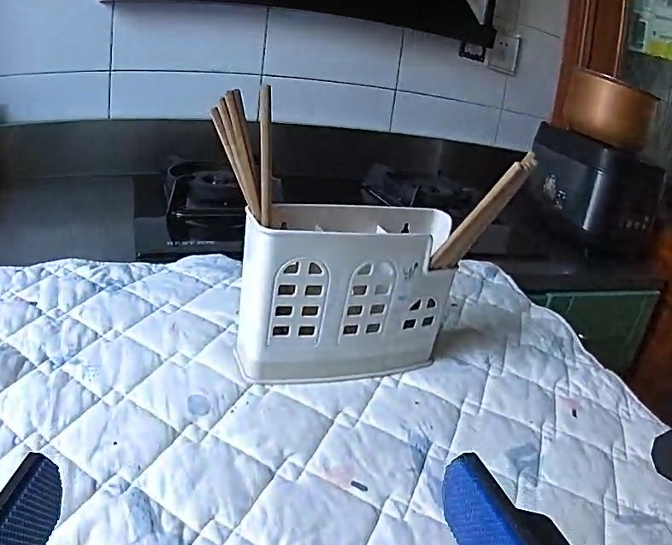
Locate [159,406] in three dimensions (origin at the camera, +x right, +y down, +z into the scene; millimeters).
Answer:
(-140, 107, 395)

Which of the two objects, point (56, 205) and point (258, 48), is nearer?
point (56, 205)

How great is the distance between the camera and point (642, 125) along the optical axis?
0.979 metres

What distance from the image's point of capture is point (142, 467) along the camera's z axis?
335 millimetres

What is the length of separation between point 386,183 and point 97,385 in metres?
0.795

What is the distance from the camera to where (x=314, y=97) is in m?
1.171

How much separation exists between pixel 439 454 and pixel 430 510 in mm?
66

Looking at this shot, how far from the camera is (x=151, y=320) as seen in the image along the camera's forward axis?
50.9 centimetres

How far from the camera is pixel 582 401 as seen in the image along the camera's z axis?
50.1 cm

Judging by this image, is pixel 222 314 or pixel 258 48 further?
pixel 258 48

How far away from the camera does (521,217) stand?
3.874 ft

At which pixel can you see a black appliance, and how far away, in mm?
(597, 199), 1004 mm

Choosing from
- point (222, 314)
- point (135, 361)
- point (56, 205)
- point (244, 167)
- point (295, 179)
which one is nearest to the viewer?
point (244, 167)

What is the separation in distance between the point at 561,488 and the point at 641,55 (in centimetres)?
125.1

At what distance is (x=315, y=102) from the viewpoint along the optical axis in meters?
1.179

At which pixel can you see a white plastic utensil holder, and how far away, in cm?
[344,306], 44.2 cm

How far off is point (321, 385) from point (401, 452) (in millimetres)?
101

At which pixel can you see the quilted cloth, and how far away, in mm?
[246, 532], 302 mm

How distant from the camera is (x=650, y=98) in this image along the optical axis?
3.112 feet

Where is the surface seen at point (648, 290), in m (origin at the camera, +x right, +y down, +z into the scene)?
(0.710, 0.026, 1.039)
